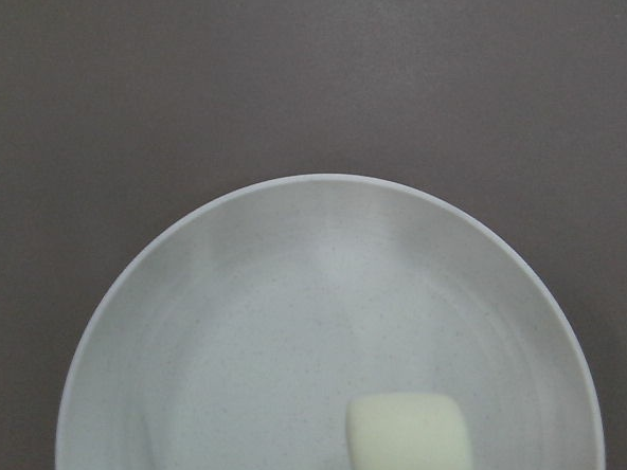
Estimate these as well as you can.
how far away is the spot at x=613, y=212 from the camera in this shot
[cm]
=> Close to 22.1 centimetres.
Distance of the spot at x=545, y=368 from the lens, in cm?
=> Maybe 19.5 centimetres.
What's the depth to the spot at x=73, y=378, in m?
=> It's 0.187 metres away.
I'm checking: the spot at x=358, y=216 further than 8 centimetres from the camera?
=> Yes.
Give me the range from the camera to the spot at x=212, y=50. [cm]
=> The spot at x=212, y=50 sits about 24.3 centimetres away.
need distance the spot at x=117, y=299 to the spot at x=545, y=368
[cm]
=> About 17.2 centimetres.
